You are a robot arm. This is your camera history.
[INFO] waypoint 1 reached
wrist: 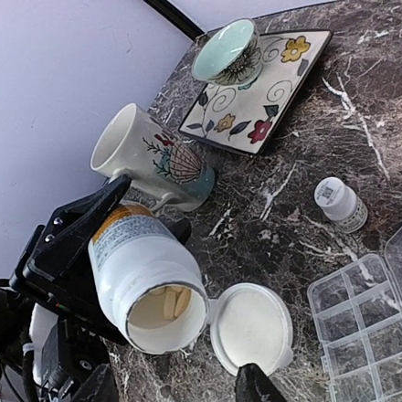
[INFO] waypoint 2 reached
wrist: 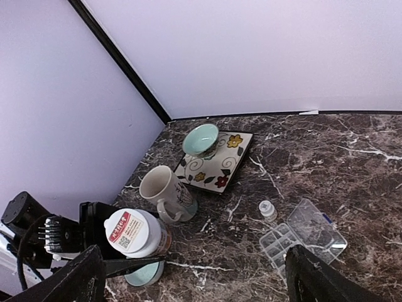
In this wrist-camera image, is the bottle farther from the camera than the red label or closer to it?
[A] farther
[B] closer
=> [A] farther
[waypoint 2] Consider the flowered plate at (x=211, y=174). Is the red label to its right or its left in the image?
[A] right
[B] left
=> [B] left
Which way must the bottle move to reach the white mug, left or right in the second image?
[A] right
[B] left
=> [B] left
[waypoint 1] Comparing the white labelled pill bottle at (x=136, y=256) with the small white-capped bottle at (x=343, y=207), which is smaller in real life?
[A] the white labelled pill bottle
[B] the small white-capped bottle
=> [B] the small white-capped bottle
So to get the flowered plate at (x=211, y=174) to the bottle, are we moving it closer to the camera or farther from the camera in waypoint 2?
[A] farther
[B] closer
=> [B] closer
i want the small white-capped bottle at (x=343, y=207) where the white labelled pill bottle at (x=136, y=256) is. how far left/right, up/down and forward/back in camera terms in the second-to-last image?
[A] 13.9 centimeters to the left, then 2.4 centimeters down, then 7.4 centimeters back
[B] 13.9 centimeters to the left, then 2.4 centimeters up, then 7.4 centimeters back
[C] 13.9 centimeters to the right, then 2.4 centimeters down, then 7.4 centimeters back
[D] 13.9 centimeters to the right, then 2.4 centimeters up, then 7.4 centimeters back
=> [A] 13.9 centimeters to the left, then 2.4 centimeters down, then 7.4 centimeters back
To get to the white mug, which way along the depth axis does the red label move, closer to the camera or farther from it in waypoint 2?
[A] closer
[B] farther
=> [B] farther
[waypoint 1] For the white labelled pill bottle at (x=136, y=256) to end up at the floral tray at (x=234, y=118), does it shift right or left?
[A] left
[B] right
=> [B] right
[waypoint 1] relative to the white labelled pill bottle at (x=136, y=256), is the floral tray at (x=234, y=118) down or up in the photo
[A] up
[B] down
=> [A] up
